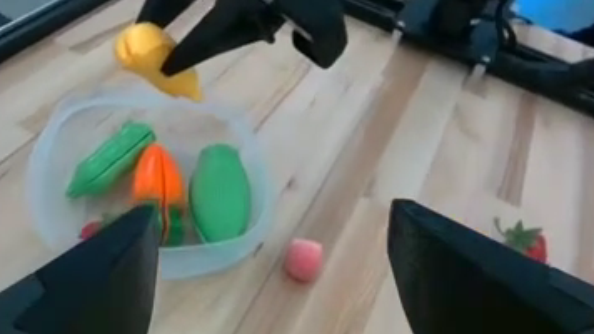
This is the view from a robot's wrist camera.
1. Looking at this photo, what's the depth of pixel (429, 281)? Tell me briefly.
Somewhere near 93 mm.
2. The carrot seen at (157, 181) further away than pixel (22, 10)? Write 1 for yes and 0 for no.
0
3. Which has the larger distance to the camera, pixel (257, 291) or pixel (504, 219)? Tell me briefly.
I'd go with pixel (504, 219).
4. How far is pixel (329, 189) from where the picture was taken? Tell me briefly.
489 mm, roughly.
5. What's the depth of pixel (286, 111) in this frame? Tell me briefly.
Looks like 552 mm.
